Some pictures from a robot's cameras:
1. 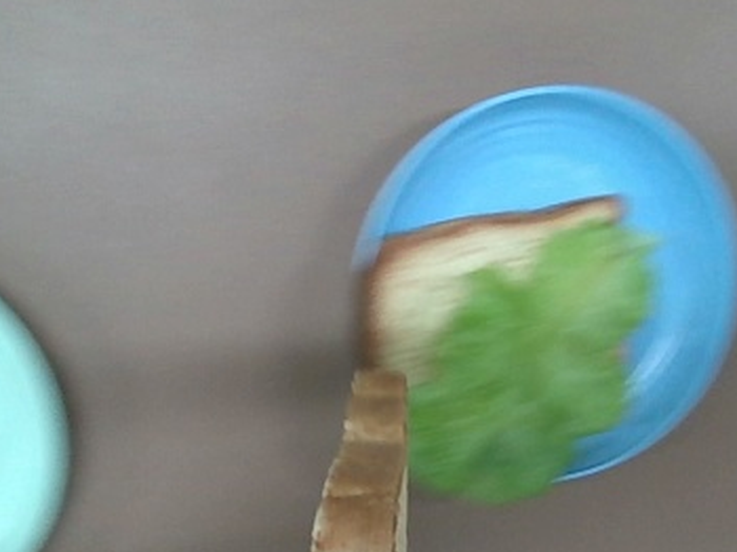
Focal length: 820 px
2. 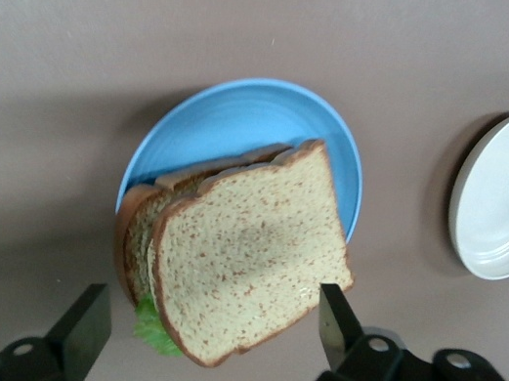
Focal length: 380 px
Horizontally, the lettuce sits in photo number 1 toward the right.
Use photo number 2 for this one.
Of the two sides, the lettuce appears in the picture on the left.
